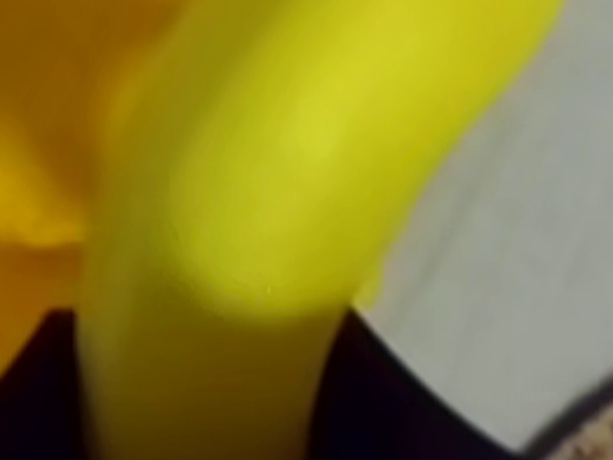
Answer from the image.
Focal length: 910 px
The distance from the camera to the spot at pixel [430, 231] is 13 inches.
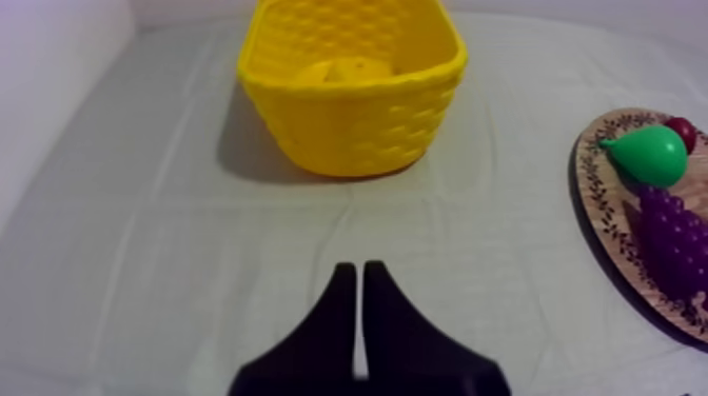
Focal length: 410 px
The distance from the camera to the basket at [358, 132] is 13 inches.
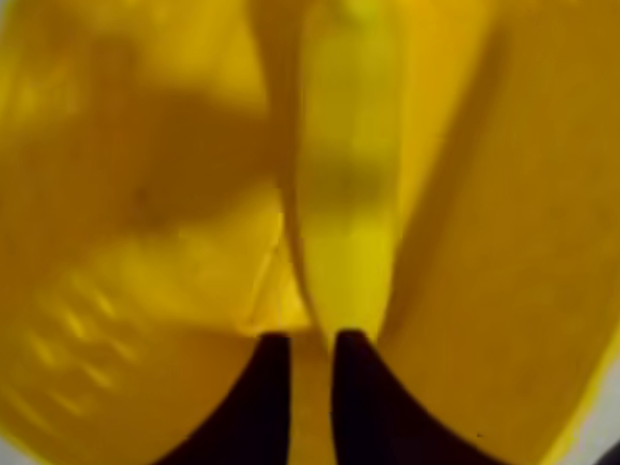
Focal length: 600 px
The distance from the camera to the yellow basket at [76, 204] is 8 inches.
